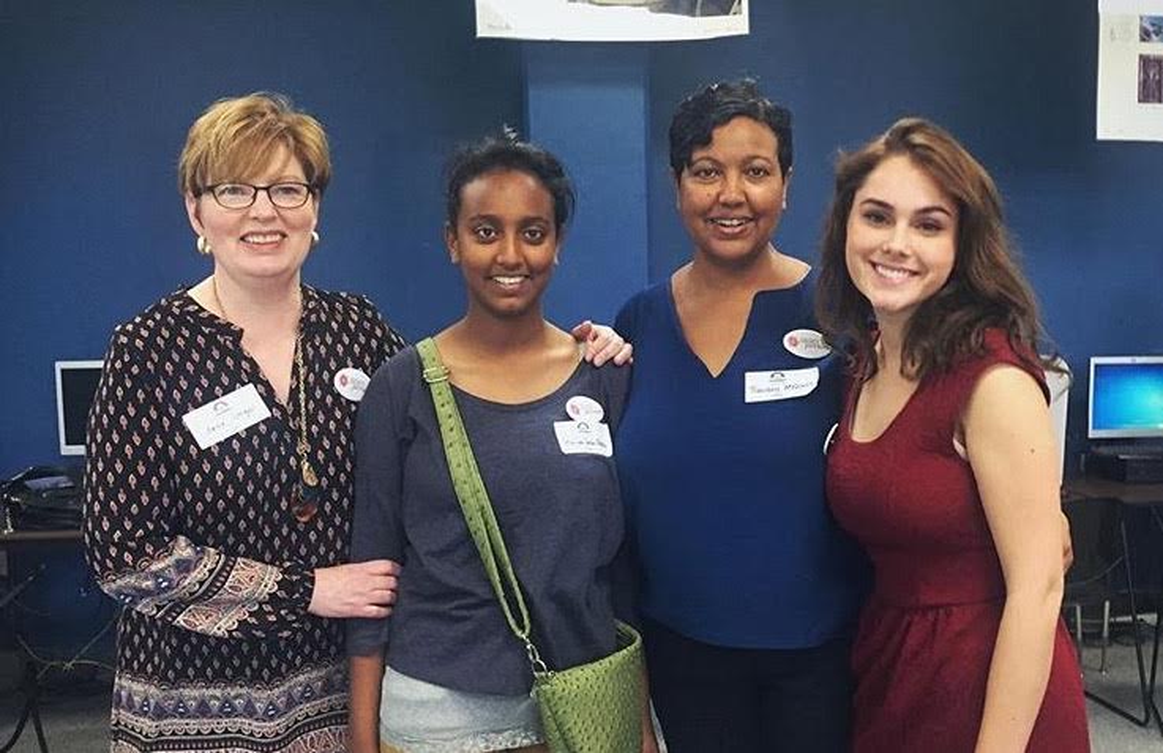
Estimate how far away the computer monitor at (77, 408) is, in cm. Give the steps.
Edges: (78, 360), (78, 456)
Physical span ≈ 34.3 cm
Span in pixels = 456 − 360 = 96 px
Focal length ≈ 1030 px
Distance from the camera = focal length × physical span ÷ span in pixels = 1030 × 34.3 ÷ 96 = 368.0 cm
